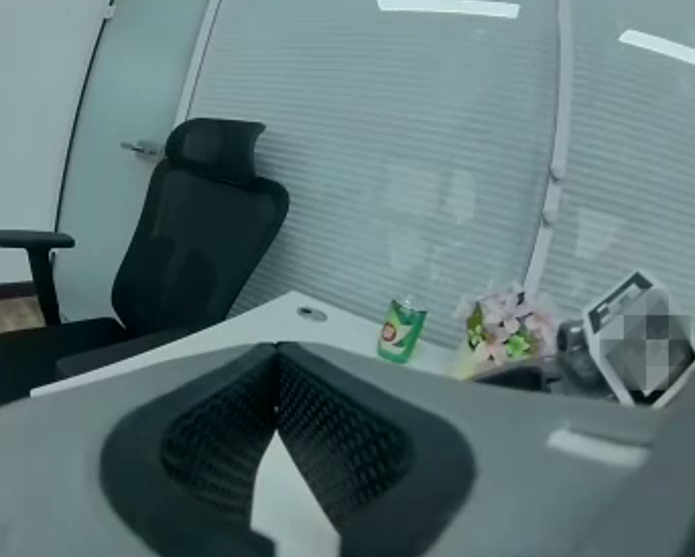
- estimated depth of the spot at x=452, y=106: 66.7 cm
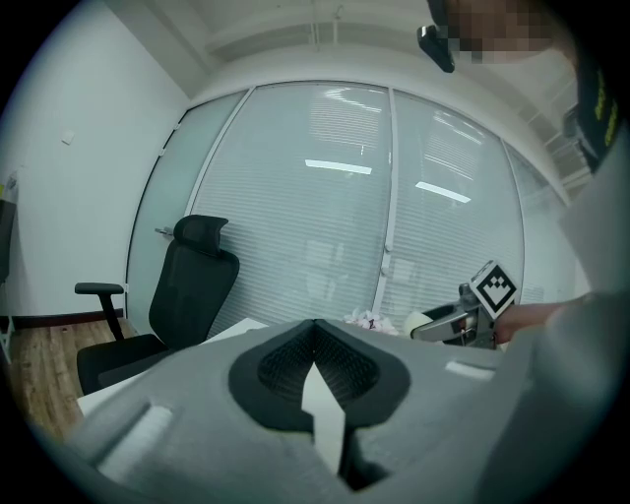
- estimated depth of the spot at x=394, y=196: 61.5 cm
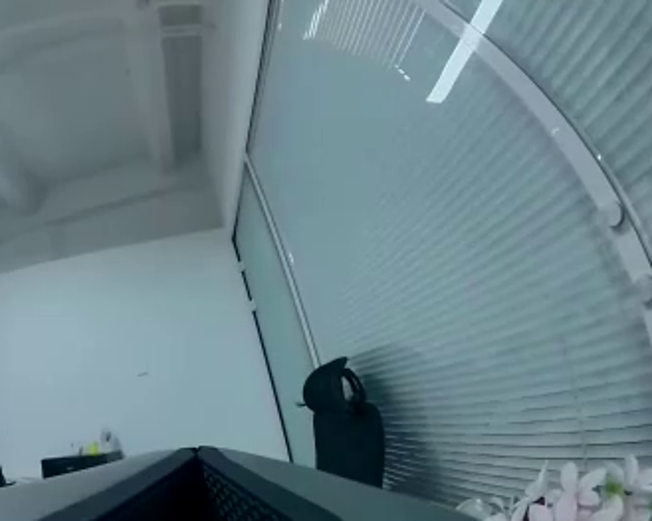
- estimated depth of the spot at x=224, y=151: 202.5 cm
